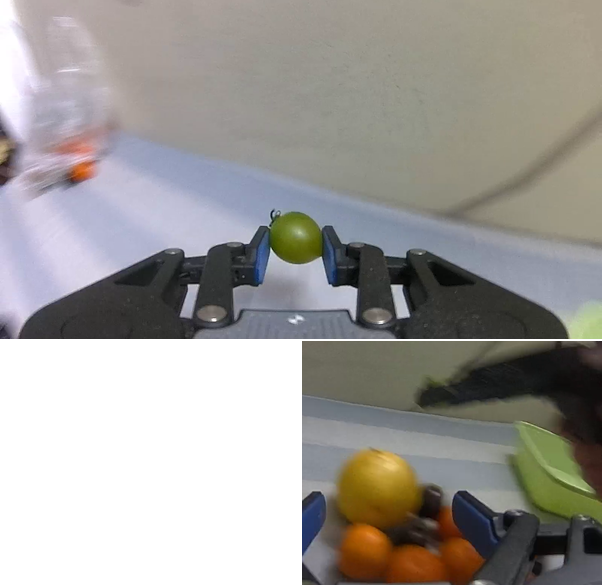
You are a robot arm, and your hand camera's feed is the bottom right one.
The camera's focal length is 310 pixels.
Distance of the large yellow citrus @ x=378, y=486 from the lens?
205 millimetres
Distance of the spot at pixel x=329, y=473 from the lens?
262 millimetres
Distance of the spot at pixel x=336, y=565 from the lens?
191 millimetres
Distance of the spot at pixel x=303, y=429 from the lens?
299 millimetres
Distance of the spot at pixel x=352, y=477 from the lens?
204 millimetres
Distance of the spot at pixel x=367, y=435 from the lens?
351 millimetres
